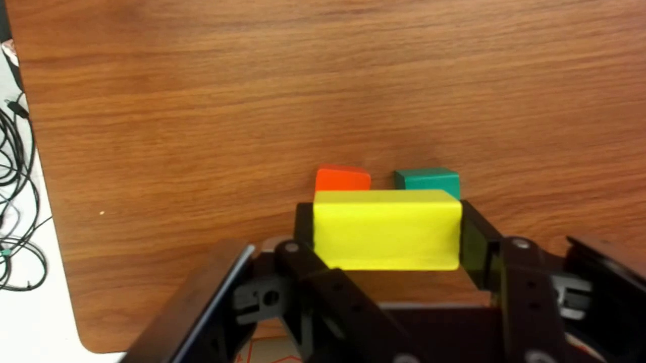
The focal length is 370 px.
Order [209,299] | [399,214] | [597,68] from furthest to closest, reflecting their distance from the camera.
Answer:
1. [597,68]
2. [399,214]
3. [209,299]

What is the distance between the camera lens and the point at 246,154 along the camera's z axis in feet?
0.737

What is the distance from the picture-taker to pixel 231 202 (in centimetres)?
23.0

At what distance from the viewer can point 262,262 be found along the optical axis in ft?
0.397

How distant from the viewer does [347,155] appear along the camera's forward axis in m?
0.223

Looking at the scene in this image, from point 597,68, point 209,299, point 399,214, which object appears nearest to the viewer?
point 209,299

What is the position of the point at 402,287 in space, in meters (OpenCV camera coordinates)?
(0.050, 0.067, 0.237)

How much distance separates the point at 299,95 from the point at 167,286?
148mm

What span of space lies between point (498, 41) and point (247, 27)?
14.4cm

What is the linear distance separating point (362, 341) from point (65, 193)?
23.3cm

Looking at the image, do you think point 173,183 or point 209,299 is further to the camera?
point 173,183

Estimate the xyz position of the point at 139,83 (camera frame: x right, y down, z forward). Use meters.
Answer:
(-0.109, -0.059, 0.220)

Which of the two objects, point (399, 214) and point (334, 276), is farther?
point (399, 214)

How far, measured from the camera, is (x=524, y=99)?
0.216m

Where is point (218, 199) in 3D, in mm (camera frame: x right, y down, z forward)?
(-65, 10, 229)

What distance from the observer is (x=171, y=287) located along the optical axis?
239 mm

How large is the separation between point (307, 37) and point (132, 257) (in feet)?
0.573

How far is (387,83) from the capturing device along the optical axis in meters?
0.216

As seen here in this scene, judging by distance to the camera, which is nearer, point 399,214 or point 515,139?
point 399,214

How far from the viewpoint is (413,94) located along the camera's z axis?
21.7 cm

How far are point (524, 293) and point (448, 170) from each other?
0.129 m

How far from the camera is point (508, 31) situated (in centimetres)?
21.0

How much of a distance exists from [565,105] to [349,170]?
0.131 meters
